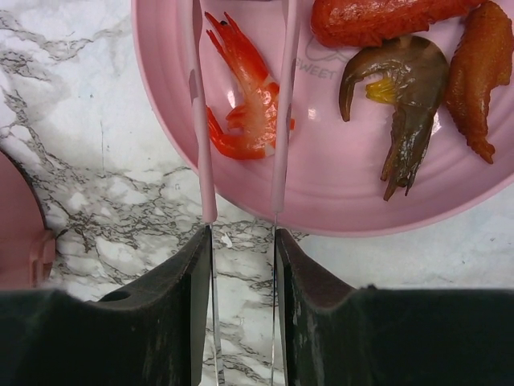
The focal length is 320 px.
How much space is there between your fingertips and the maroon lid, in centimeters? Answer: 16.3
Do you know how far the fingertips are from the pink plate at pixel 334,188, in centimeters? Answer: 5.5
